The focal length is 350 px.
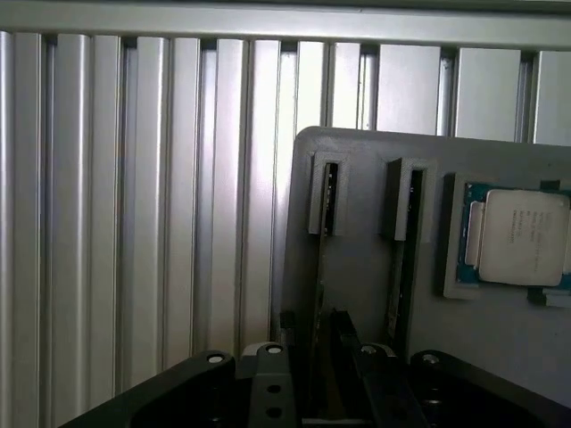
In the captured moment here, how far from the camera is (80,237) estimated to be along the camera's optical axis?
17.9 centimetres

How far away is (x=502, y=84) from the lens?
0.172 m

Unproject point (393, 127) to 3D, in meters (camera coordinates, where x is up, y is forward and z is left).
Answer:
(0.045, 0.173, -0.053)

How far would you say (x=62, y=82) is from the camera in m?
0.176

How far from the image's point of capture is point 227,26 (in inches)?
6.79

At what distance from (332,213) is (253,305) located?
0.067 metres

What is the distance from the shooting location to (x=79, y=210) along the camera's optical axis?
17.8cm

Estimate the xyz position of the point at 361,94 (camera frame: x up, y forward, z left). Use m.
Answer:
(0.062, 0.176, -0.039)

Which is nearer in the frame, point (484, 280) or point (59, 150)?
point (484, 280)

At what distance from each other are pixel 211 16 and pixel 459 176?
142 mm

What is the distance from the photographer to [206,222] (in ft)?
0.590

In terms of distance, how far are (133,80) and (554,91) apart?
211 millimetres

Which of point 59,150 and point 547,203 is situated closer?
point 547,203

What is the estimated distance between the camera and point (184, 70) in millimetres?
175

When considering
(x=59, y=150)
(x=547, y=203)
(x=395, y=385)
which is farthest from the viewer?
(x=59, y=150)

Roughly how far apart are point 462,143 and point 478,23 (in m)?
0.061

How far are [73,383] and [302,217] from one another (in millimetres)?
148

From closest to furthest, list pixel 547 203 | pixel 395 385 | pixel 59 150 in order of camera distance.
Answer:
pixel 395 385 → pixel 547 203 → pixel 59 150

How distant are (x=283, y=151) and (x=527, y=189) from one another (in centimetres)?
11.3

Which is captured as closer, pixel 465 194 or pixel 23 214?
pixel 465 194

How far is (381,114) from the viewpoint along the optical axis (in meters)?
0.173

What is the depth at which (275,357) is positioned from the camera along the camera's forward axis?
4.14 inches

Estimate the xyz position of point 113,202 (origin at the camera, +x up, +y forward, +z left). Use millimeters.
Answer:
(8, 178, 87)
